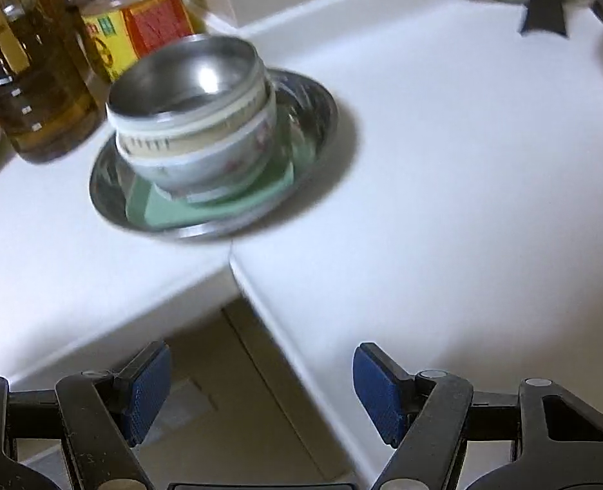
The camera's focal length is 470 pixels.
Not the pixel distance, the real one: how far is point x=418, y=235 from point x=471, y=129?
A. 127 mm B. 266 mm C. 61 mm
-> A
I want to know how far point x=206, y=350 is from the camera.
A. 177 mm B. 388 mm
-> B
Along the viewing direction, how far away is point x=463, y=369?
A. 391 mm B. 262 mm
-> B
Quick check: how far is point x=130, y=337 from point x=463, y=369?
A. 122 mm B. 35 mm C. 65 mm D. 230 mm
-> D
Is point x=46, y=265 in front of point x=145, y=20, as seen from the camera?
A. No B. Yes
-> B
